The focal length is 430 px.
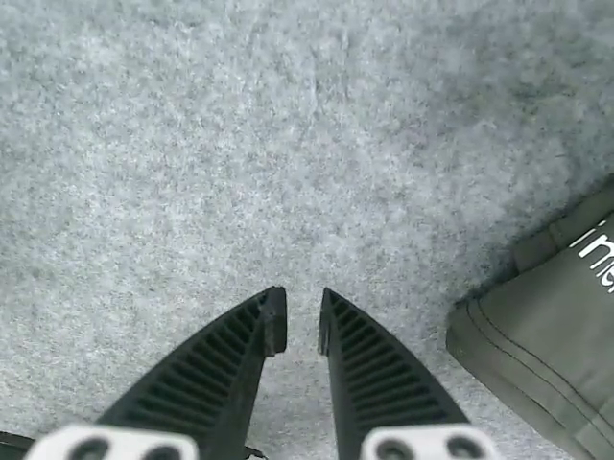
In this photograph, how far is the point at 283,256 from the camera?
21.7 cm

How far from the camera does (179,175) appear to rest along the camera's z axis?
0.654ft

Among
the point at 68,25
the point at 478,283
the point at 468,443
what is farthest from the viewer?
the point at 478,283

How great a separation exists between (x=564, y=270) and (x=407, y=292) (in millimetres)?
72

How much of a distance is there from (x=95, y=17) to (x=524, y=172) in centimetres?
19.2

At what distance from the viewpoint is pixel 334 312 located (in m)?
0.121

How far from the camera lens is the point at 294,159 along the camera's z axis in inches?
7.70

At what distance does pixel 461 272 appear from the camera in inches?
8.65

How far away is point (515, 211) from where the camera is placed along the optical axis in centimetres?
20.4

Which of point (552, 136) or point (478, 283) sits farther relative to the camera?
point (478, 283)

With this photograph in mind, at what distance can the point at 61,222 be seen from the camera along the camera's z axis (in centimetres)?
21.1

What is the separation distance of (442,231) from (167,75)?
14.2 cm

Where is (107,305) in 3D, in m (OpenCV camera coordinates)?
(-0.111, 0.040, 0.231)

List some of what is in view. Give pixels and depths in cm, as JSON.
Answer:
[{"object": "dark green shirt", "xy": [547, 335], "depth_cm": 20.4}]

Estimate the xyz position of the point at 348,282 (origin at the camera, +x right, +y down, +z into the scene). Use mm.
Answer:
(17, 27, 223)

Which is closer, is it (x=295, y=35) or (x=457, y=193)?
(x=295, y=35)

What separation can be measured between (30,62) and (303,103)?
4.51 inches

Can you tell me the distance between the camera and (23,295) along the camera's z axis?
0.229 m
